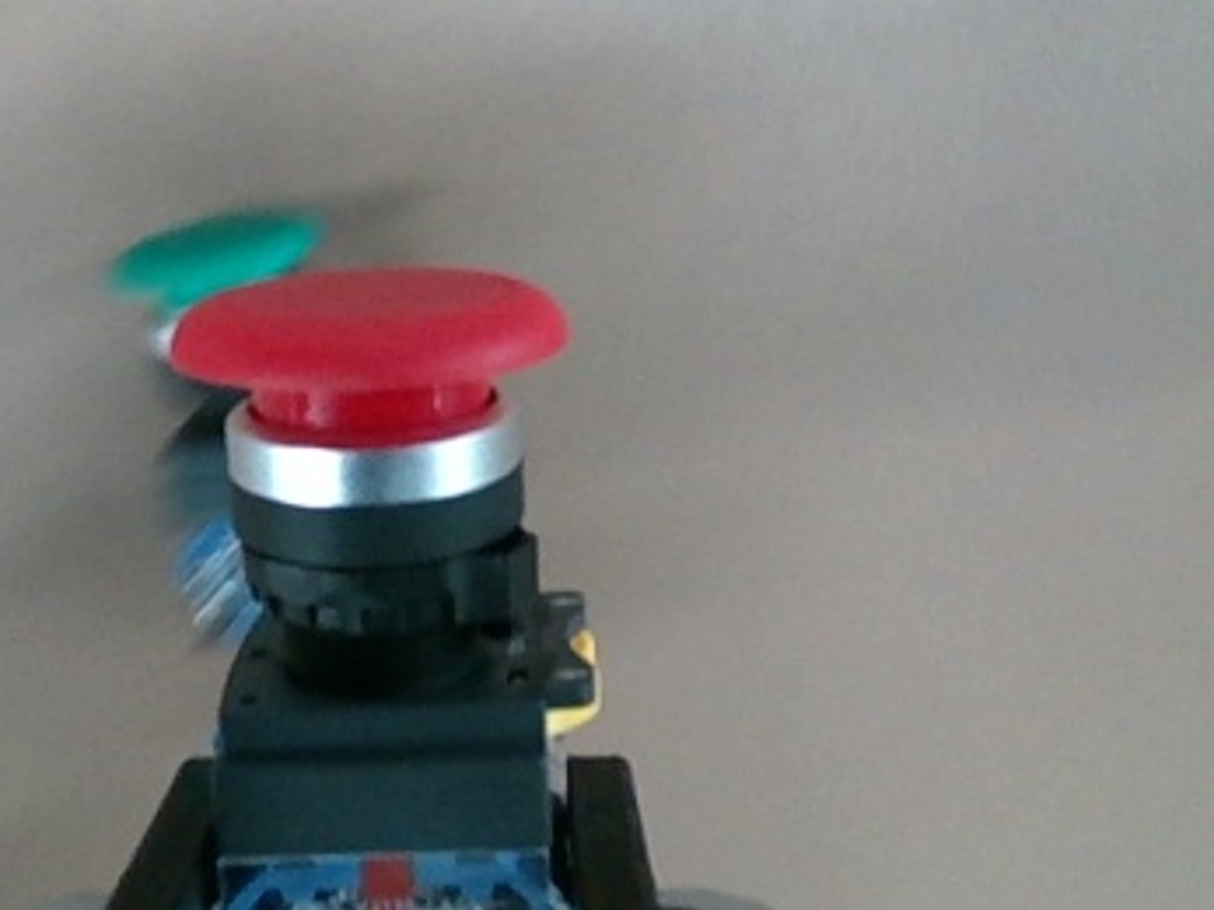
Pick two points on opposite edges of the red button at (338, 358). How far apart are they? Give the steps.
Real size ~ 3.9 cm
Edges: (176, 367), (561, 348)
Size in pixels = sqrt((561 - 176)**2 + (367 - 348)**2) = 385 px
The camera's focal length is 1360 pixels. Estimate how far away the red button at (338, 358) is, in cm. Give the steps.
Distance from the camera = focal length * real size / size in pixels = 1360 * 3.9 / 385 = 13.8 cm
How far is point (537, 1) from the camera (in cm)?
26.1
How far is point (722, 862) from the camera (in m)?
0.30
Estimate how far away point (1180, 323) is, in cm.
27.2
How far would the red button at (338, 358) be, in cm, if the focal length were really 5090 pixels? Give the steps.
Distance from the camera = focal length * real size / size in pixels = 5090 * 3.9 / 385 = 51.6 cm
